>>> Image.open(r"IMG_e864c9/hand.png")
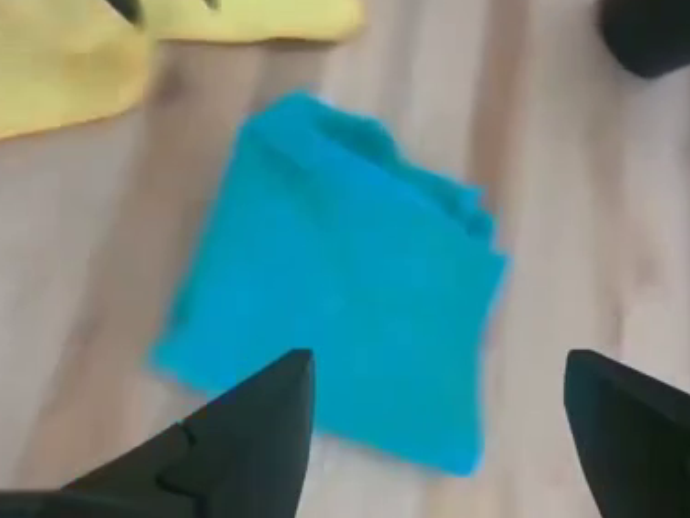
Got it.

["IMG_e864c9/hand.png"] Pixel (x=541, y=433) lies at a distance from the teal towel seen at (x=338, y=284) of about 14.8 cm.
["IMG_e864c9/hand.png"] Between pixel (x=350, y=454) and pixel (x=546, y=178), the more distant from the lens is pixel (x=546, y=178).
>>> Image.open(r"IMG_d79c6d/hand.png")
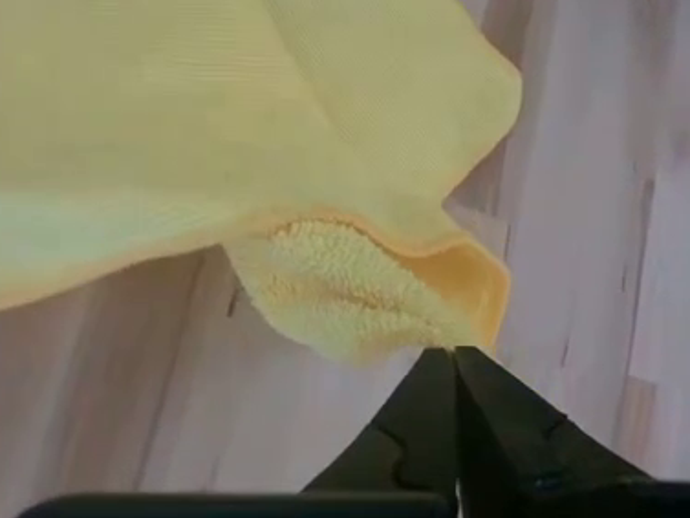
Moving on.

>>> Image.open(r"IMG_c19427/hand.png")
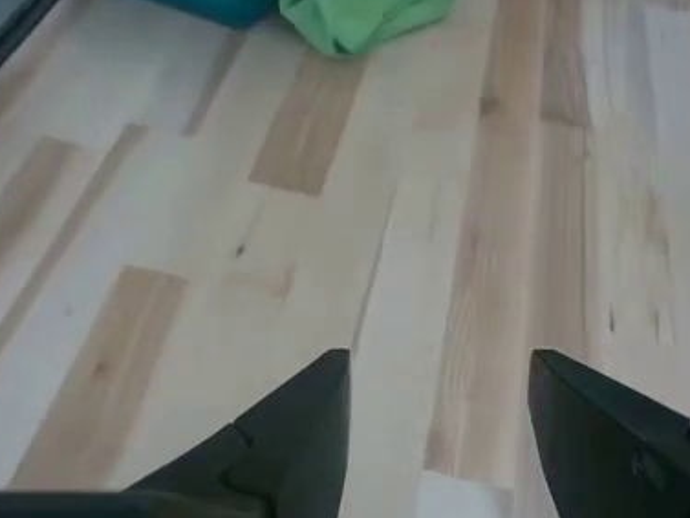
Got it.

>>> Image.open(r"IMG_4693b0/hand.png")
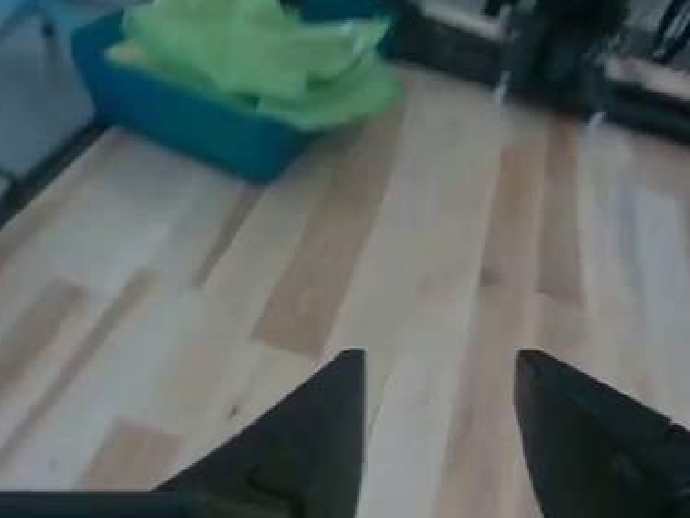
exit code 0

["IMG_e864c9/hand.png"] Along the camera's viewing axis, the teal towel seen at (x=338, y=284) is 28.2 cm out.
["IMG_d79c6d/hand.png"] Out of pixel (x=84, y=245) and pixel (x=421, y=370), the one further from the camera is pixel (x=84, y=245).
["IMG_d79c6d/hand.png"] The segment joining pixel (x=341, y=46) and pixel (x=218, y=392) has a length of 15.3 cm.
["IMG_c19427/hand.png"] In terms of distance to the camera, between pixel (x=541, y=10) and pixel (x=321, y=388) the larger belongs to pixel (x=541, y=10).
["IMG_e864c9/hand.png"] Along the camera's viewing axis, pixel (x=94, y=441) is 24.4 cm out.
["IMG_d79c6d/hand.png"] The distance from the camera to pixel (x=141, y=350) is 22.2 cm.
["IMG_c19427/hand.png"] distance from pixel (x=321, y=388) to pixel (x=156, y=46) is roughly 40.6 cm
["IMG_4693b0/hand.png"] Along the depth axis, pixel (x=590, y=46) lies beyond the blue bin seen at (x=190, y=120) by 13.3 cm.
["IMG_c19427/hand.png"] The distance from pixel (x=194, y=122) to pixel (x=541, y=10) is 30.5 cm.
